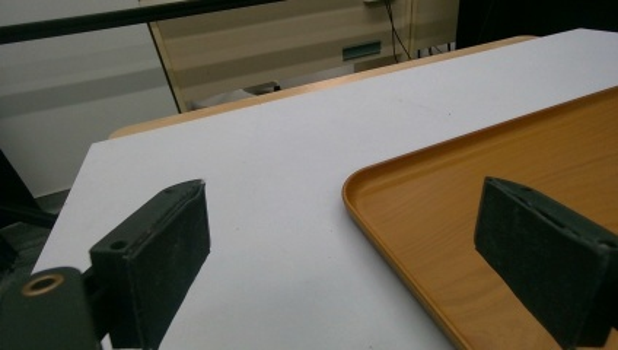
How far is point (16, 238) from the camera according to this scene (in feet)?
3.914

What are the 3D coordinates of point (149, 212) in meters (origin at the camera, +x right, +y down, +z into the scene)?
(-0.038, 0.009, 0.075)

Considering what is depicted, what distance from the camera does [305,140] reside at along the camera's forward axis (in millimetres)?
314

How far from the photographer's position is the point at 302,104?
0.398 m

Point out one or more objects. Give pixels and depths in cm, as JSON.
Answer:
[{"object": "tray", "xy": [467, 219], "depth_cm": 19.8}]

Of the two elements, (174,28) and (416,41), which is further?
(416,41)

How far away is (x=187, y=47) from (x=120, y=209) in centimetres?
116.4

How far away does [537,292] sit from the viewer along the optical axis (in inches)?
3.01

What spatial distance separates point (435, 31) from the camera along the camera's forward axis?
1574 mm

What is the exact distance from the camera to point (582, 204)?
0.197m

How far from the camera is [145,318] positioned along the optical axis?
6.4 centimetres

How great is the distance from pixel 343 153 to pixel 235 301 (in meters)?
0.162

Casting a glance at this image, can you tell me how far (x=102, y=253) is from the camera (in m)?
0.059

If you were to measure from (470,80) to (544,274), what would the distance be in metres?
0.394

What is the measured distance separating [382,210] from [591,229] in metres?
0.148

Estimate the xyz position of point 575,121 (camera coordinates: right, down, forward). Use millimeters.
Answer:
(242, -47, 284)

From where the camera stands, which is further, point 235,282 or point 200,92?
point 200,92

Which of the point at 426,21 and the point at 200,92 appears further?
the point at 426,21
